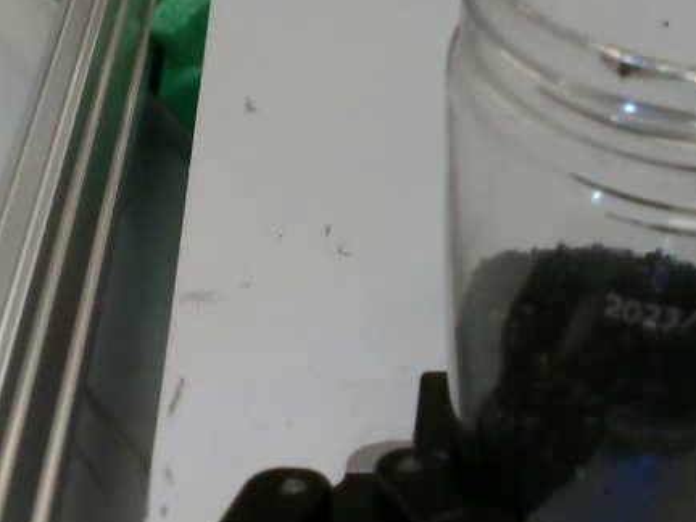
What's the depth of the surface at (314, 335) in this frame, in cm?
Somewhere near 41.4 centimeters.
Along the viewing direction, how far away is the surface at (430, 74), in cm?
Somewhere near 47.2 centimeters.
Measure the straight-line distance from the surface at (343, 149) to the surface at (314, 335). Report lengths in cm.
Somewhere around 10.9 centimeters.
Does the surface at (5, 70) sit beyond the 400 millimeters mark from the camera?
Yes
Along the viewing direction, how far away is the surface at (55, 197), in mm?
I'd estimate 648 millimeters.
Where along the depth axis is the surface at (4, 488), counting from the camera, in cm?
The depth is 52.2 centimeters.
